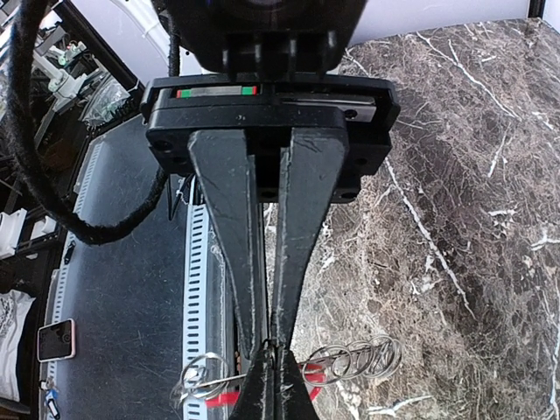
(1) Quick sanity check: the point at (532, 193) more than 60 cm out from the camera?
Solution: no
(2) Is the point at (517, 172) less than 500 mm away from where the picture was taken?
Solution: yes
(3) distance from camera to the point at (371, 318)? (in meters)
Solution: 0.310 m
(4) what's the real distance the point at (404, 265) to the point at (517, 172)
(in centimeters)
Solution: 21.1 cm
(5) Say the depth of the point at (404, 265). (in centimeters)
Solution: 32.3 cm
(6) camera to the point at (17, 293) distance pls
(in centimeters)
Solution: 70.2 cm
